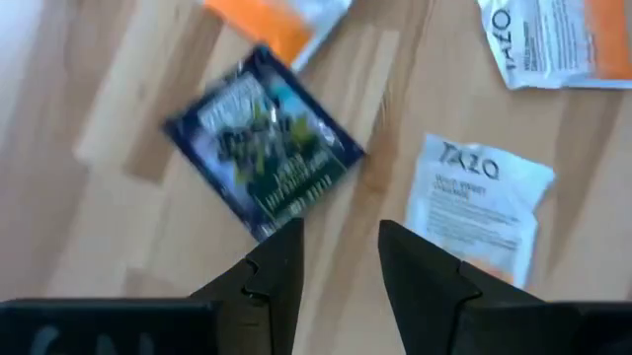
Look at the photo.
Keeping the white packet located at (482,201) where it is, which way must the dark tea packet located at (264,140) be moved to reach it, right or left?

right

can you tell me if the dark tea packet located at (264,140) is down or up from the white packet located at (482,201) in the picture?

up

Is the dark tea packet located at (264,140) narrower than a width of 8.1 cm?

yes

